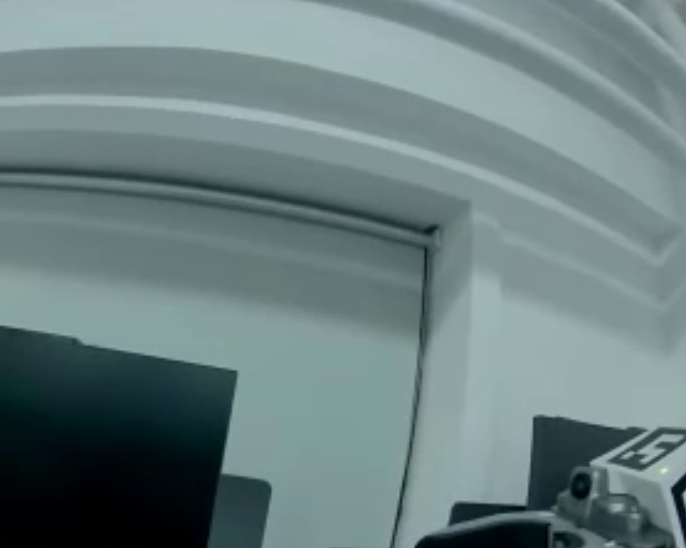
Prompt: Does the spot at <504, 304> lie farther from the camera than the spot at <1, 334>?
Response: Yep.

Prompt: Please determine how far apart the spot at <75, 181> and the spot at <317, 55> are.
Response: About 79.9 centimeters.

Prompt: How much distance lies between the spot at <1, 334> and the spot at <188, 43>, point to point?
Response: About 91.2 centimeters.

